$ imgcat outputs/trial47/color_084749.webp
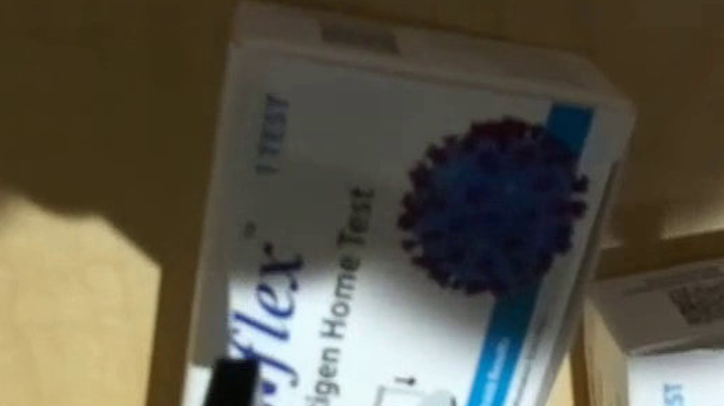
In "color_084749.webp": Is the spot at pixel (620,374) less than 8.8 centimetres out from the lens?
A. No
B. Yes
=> A.
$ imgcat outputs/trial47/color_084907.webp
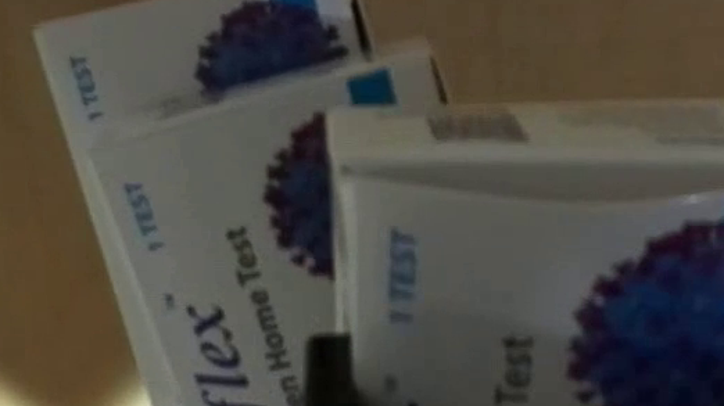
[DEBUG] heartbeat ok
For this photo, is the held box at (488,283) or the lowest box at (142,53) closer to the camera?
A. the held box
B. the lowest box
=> A.
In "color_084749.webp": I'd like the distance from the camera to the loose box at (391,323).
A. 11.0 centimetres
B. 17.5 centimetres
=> B.
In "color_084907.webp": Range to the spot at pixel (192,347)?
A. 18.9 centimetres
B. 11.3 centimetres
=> A.
